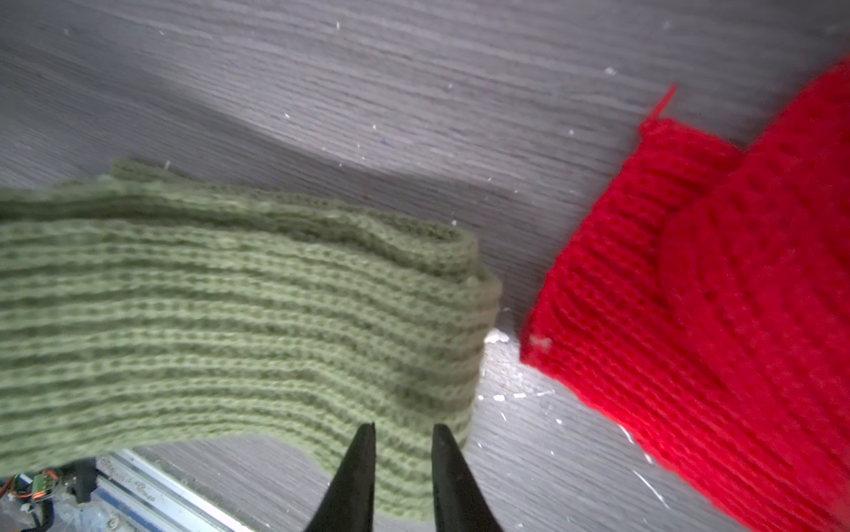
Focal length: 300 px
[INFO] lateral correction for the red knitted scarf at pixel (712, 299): right
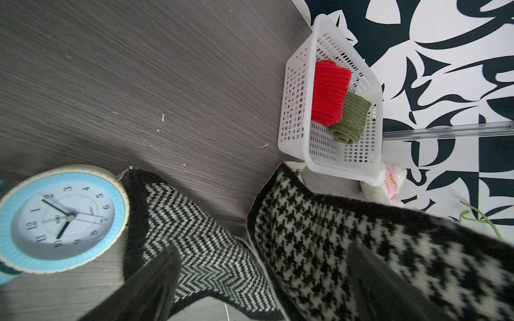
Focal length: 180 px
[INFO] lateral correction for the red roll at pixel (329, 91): right
